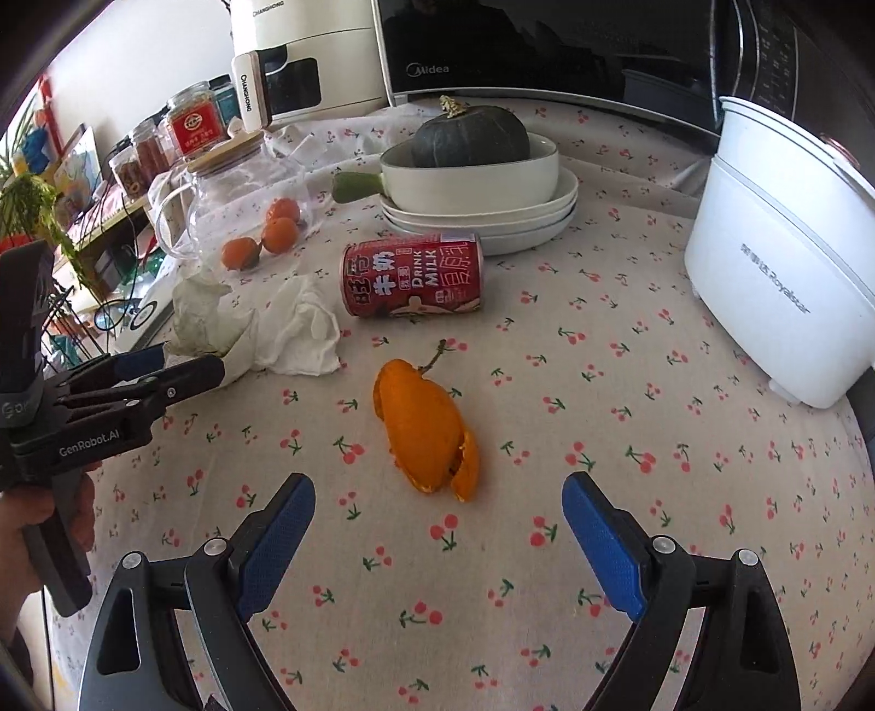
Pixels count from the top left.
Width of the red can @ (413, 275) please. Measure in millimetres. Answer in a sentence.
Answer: Edge to edge, the red can @ (413, 275) spans 46 mm.
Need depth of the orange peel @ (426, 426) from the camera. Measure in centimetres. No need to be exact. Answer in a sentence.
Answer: The camera is separated from the orange peel @ (426, 426) by 15 cm.
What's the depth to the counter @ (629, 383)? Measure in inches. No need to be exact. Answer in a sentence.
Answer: The depth of the counter @ (629, 383) is 7 in.
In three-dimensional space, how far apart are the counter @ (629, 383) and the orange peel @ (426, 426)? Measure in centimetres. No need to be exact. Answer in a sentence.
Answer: A straight line from the counter @ (629, 383) to the orange peel @ (426, 426) would be 12 cm long.
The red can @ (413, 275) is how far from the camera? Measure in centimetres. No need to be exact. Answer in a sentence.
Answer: The red can @ (413, 275) sits 19 cm from the camera.
